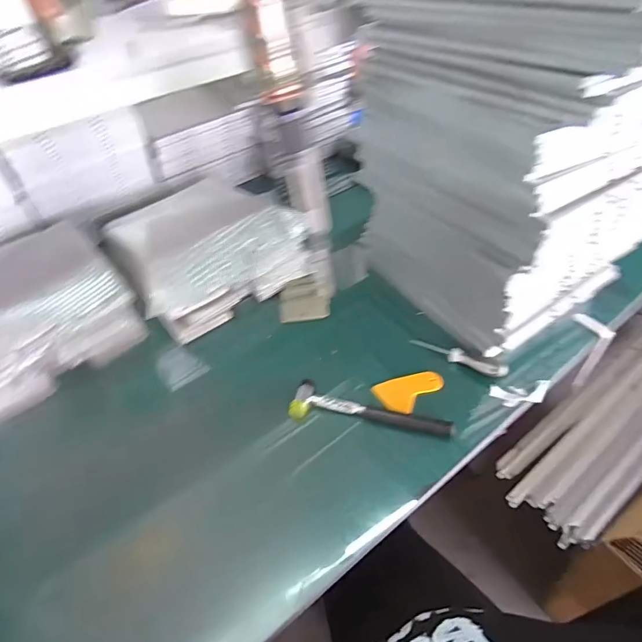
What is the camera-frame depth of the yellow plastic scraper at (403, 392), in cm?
69.2
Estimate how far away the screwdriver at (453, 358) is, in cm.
71.9
